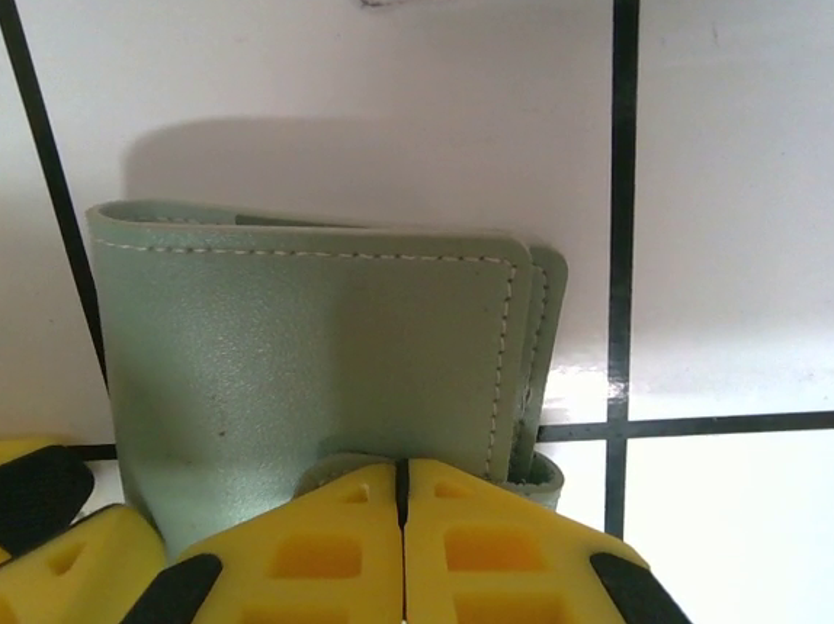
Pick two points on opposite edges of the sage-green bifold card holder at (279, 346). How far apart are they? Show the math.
Actual size ≈ 8.0 cm
Edge pixels: (110, 381), (555, 326)
Apparent size = √((555 − 110)² + (381 − 326)²) = 448 px
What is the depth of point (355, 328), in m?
0.090
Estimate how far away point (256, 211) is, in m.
0.103
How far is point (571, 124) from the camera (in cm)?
9.4
